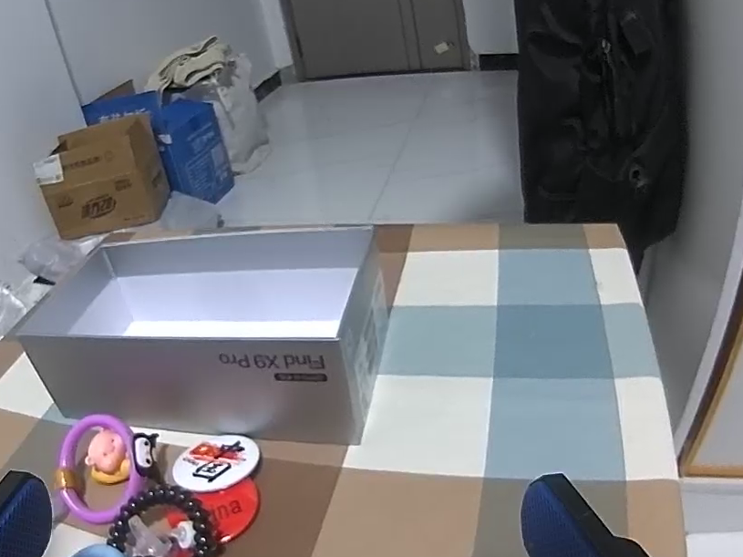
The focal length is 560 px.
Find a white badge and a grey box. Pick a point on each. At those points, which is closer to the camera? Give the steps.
White badge: pixel (226, 460), depth ≈ 25.0 cm
Grey box: pixel (286, 300), depth ≈ 33.2 cm
Comparison: 25.0 < 33.2
Closer: white badge
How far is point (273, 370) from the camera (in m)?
0.24
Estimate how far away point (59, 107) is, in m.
1.30
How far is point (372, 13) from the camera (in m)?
2.25
